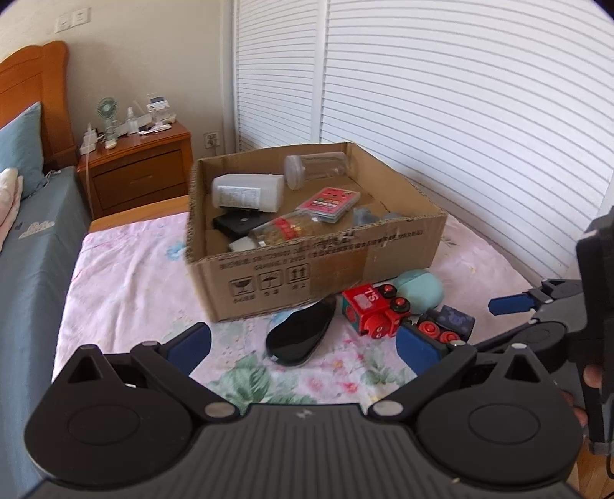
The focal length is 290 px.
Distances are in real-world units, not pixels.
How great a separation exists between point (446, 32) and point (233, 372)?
2.074ft

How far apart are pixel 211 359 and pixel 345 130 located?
68.5cm

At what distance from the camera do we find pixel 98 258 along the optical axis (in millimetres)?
311

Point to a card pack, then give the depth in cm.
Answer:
(330, 201), 36.4 cm

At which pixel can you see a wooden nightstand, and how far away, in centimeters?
[134, 169], 91.1 centimeters

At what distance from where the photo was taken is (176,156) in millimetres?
991

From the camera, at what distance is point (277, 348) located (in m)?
0.221

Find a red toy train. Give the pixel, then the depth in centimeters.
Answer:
[372,313], 23.1 centimeters

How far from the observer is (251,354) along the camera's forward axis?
0.751ft

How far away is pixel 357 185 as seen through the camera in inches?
17.32

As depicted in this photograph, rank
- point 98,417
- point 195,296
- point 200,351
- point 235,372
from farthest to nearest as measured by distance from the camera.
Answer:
point 195,296
point 235,372
point 200,351
point 98,417

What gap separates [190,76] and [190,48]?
158 millimetres

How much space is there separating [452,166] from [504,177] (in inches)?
4.59

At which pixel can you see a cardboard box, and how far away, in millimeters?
[326,261], 243 millimeters

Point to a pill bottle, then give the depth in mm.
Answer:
(284,230), 266 mm

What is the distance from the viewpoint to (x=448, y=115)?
1.497 feet

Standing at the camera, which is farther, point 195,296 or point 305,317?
point 195,296

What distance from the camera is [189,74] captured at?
3.685 feet

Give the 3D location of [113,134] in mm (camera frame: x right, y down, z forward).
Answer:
(-808, -523, 932)

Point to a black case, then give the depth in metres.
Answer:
(238, 224), 0.317 metres

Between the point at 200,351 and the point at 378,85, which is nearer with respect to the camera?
the point at 200,351

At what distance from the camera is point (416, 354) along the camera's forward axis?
11.1cm

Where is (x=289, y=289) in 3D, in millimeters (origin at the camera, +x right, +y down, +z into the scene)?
(-12, 28, 251)
